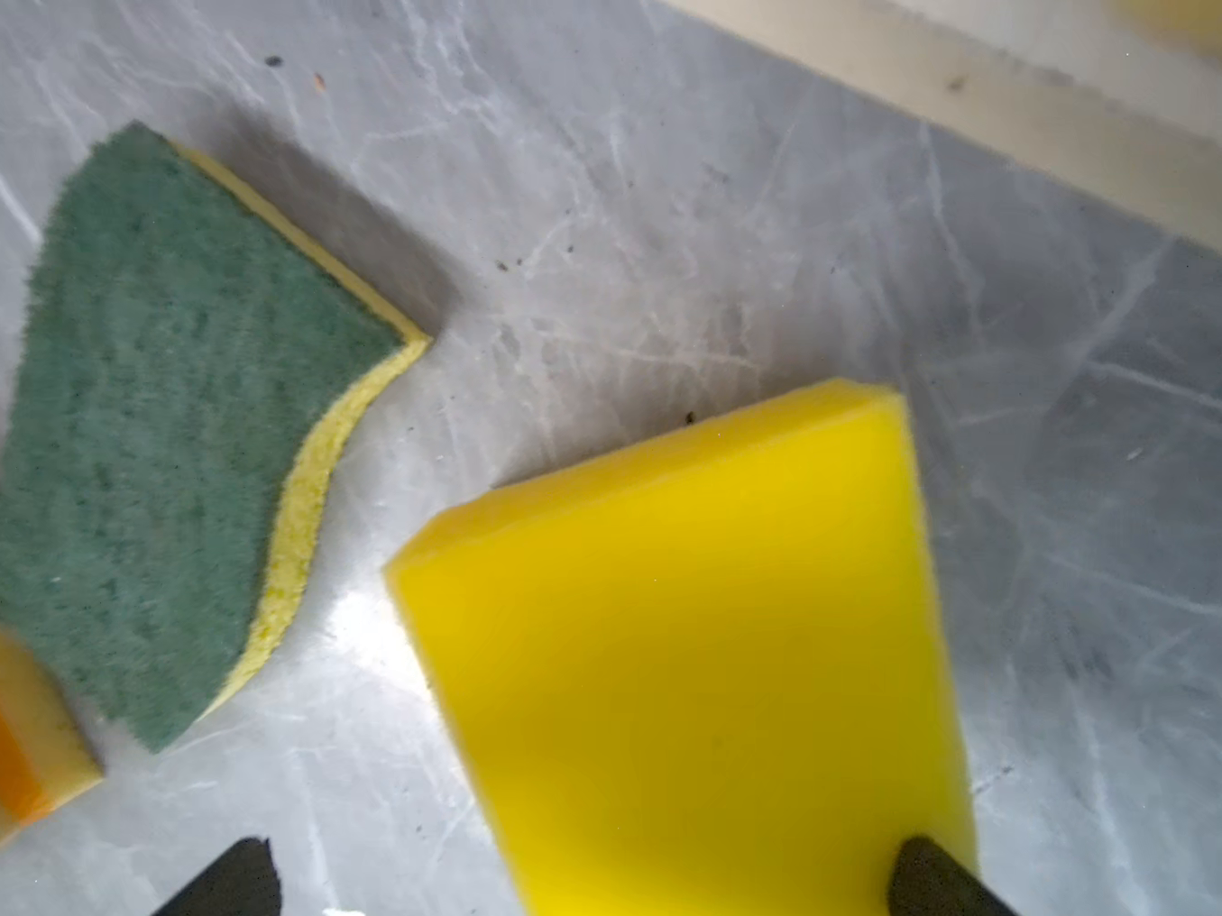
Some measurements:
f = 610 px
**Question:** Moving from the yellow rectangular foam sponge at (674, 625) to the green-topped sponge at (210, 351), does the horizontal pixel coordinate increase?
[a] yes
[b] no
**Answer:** b

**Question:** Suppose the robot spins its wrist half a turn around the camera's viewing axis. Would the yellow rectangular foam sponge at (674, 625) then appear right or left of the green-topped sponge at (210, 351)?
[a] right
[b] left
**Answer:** b

